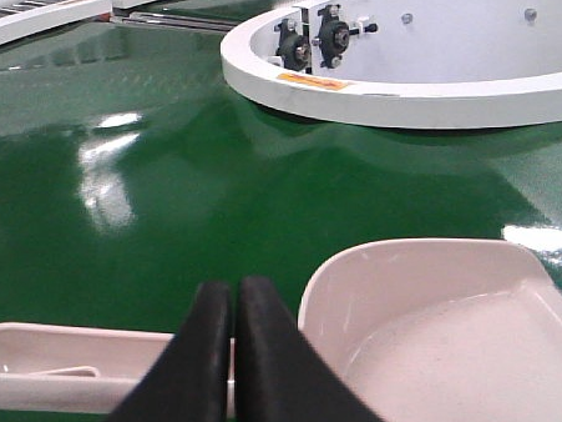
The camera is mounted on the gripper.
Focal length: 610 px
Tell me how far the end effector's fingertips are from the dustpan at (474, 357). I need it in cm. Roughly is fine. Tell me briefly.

From the fingertips, the distance to the dustpan at (474, 357) comes to 23cm.

